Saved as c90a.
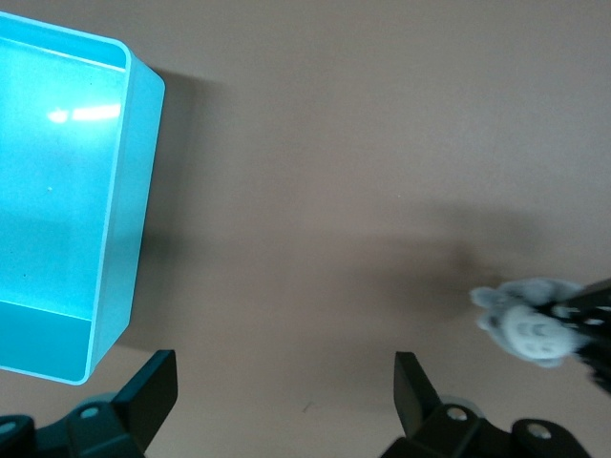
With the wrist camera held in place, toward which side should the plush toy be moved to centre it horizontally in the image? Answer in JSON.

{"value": "left"}

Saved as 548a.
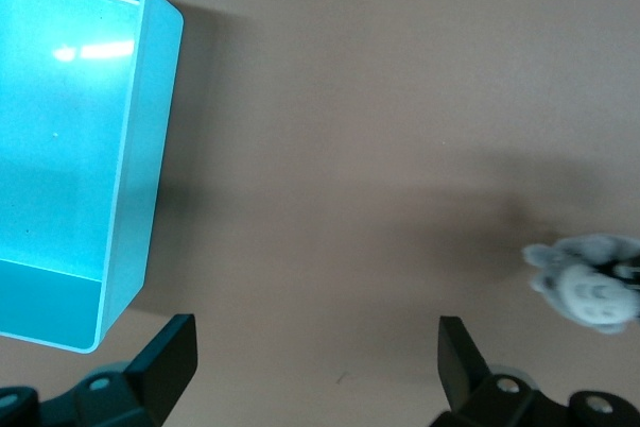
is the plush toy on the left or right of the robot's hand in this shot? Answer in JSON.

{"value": "right"}

